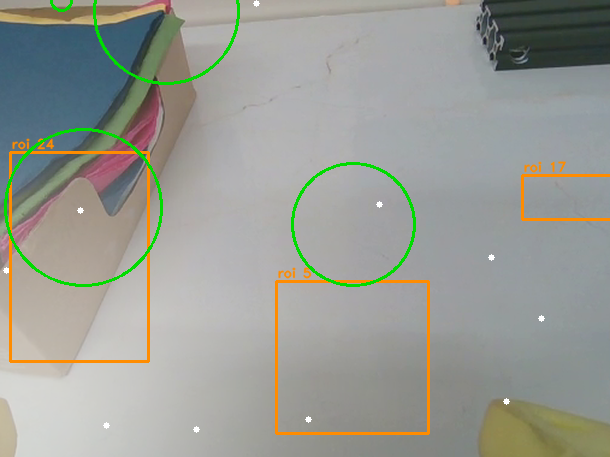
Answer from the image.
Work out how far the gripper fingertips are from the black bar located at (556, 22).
13 inches.
